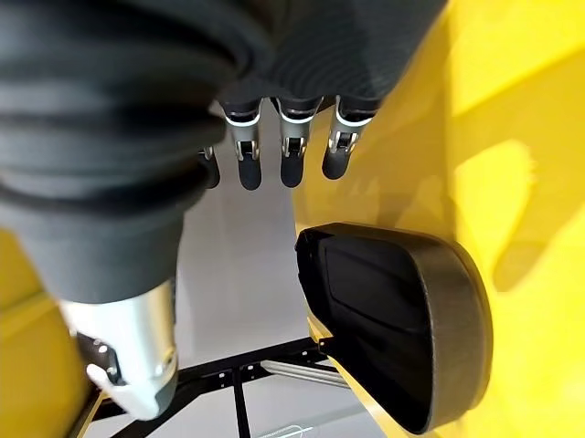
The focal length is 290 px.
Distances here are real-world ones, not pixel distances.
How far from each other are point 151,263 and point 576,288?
8.21 inches

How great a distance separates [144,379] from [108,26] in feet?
0.269

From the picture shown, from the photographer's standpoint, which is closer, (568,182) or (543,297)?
(568,182)

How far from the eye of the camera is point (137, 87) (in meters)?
0.045

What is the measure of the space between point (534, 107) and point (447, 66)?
6.7 centimetres

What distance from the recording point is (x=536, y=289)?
172mm

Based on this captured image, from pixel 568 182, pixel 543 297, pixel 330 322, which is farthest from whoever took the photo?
pixel 330 322

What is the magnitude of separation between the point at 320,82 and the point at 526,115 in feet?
0.487

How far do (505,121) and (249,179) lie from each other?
15.5 centimetres

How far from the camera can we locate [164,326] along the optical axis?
0.077 m

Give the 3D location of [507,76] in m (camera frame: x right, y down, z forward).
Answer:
(0.129, -0.087, 0.159)

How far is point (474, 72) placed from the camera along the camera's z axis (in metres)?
0.177

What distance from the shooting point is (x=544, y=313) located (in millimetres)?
170

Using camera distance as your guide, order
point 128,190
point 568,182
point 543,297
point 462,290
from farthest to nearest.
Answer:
point 462,290 → point 543,297 → point 568,182 → point 128,190

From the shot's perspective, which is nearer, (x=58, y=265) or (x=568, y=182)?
(x=58, y=265)

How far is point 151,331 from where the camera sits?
74mm

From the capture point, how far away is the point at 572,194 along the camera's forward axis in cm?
14.4

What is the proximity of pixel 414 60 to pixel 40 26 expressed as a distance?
25.0 centimetres

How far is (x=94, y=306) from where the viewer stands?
6.4 centimetres

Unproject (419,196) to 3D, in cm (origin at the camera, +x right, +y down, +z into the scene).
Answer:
(12.2, -3.0, 24.7)

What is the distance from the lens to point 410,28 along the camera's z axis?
0.208ft

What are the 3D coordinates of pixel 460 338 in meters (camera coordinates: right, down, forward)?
(0.127, 0.074, 0.200)

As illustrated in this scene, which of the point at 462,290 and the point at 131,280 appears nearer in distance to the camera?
the point at 131,280
